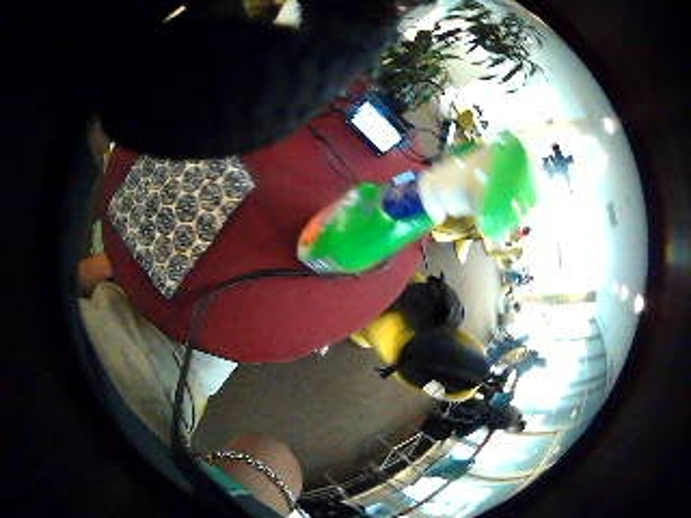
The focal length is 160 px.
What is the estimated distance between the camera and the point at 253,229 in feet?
0.747

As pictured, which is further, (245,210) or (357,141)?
(357,141)

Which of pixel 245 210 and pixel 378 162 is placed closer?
pixel 245 210

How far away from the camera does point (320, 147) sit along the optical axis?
0.305 meters

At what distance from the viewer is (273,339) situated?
0.712 feet

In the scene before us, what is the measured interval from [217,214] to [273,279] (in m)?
0.127

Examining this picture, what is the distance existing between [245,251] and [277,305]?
0.096 m

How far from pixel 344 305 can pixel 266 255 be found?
0.159 meters

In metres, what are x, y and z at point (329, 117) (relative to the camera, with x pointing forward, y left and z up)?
(0.329, 0.053, 0.326)

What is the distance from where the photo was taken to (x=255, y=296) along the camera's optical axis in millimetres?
217

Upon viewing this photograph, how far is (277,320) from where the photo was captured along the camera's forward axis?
227mm

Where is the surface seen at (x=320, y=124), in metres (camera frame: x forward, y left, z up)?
(0.315, 0.070, 0.292)

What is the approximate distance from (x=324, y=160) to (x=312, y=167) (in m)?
0.035

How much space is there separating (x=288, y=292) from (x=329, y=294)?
71mm

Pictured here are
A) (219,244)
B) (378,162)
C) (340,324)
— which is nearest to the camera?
(219,244)

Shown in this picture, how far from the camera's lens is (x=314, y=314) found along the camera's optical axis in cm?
25.8

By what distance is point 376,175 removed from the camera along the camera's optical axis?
1.232 feet

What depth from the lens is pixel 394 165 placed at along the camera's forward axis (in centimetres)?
41.3

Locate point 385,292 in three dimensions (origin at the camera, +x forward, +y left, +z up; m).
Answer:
(0.340, -0.075, -0.093)

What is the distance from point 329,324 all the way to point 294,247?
14.6cm

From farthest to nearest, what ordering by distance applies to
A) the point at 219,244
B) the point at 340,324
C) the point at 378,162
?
the point at 378,162 → the point at 340,324 → the point at 219,244

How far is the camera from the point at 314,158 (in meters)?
0.294

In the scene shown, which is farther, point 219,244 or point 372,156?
point 372,156
